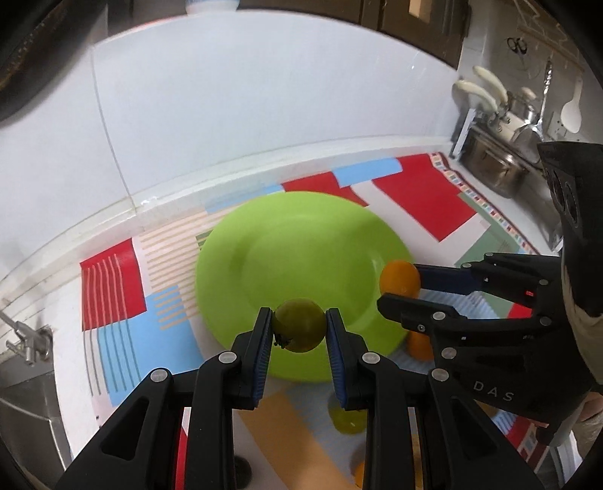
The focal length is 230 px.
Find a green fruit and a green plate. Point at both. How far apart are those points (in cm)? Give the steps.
Green fruit: pixel (300, 322), depth: about 10.6 cm
Green plate: pixel (323, 249), depth: about 24.7 cm
Difference in the image plane: about 4.6 cm
Depth difference = 24.7 - 10.6 = 14.1 cm
Distance = sqrt(difference in the image plane^2 + depth difference^2) = sqrt(4.6^2 + 14.1^2) = 14.8 cm
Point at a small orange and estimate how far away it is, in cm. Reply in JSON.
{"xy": [398, 278], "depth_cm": 14.9}
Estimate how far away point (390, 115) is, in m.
0.326
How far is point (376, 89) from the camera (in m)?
0.272
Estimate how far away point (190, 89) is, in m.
0.167
